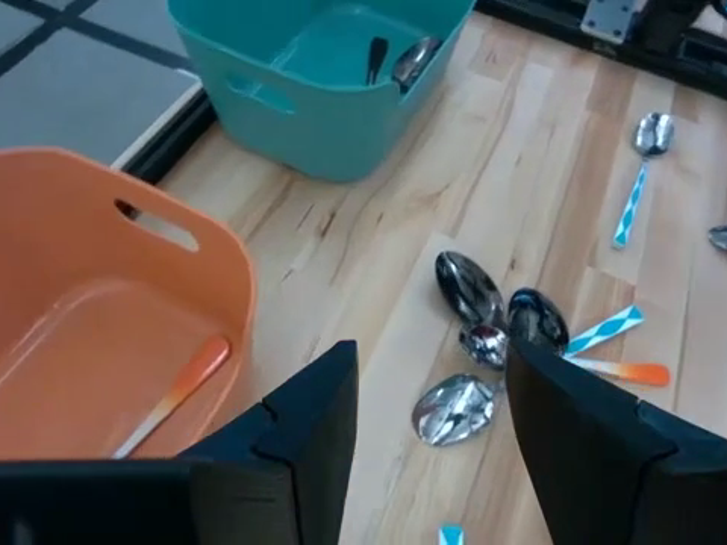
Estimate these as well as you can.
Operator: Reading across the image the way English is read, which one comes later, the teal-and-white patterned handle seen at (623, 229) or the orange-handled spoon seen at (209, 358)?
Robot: the teal-and-white patterned handle
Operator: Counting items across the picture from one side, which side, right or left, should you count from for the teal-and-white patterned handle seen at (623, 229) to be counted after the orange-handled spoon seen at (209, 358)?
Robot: left
